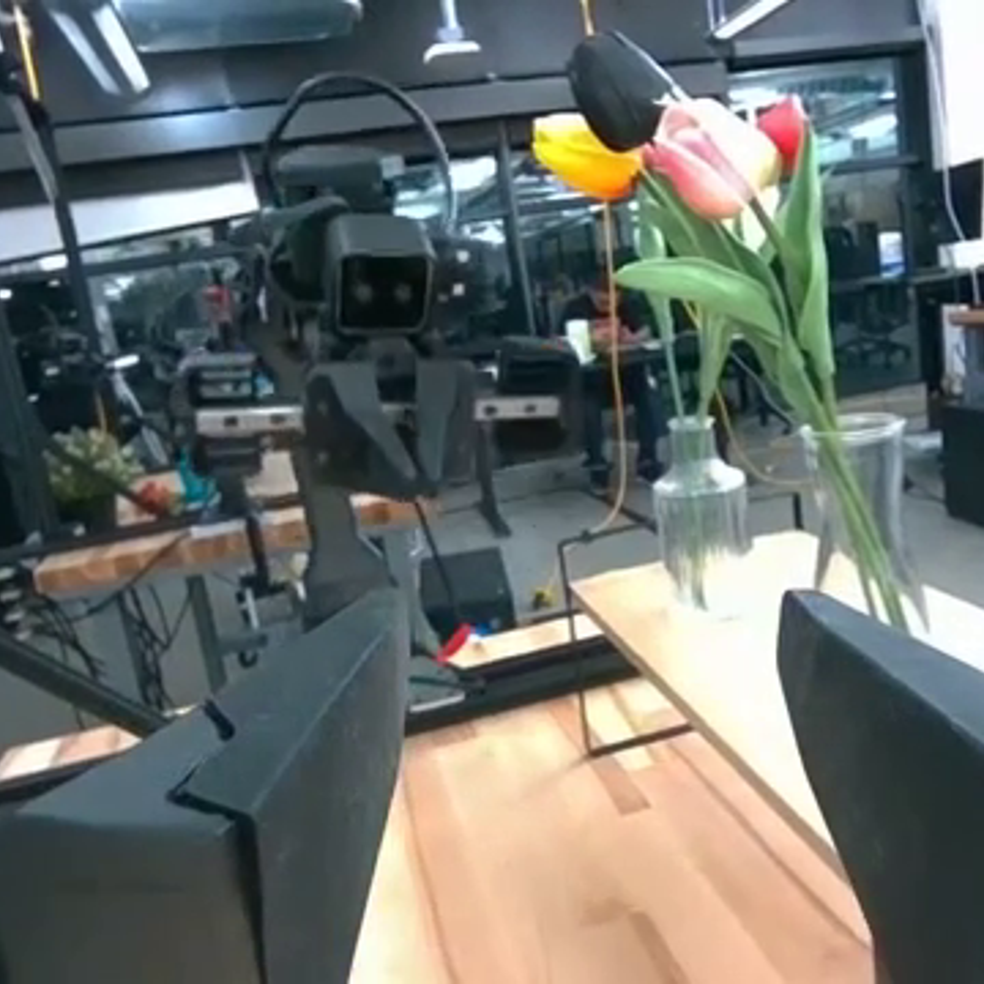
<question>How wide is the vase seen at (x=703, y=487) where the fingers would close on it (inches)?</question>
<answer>It's about 2.2 inches across.</answer>
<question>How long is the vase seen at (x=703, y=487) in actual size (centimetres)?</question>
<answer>close to 12.8 centimetres</answer>
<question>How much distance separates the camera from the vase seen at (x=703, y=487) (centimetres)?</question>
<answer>Somewhere near 55.3 centimetres.</answer>
